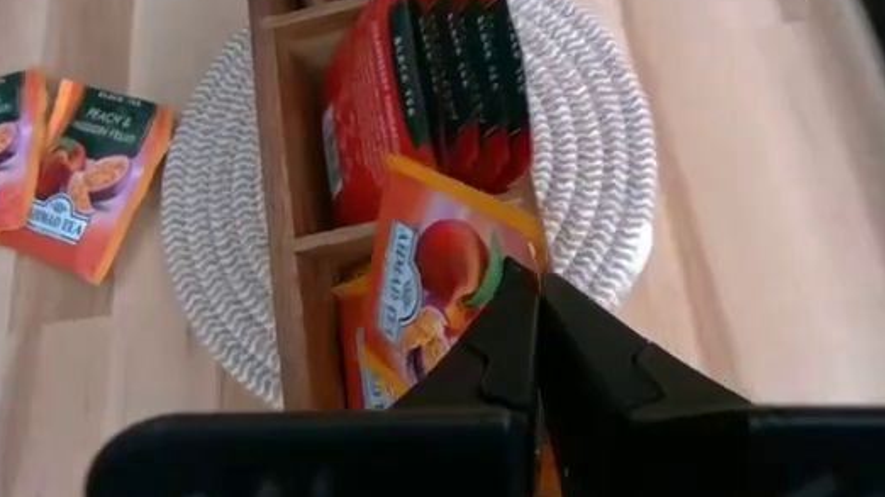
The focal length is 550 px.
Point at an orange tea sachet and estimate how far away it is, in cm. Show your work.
Position in the image: (109, 131)
Endpoints: (48, 259), (124, 95)
Span in the image = sqrt((124 - 48)^2 + (259 - 95)^2) = 181 px
True span: about 7.5 cm
Depth = focal length * true span / span in the image = 550 * 7.5 / 181 = 22.8 cm
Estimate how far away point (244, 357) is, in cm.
19.9
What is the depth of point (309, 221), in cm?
17.1
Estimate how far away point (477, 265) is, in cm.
12.8
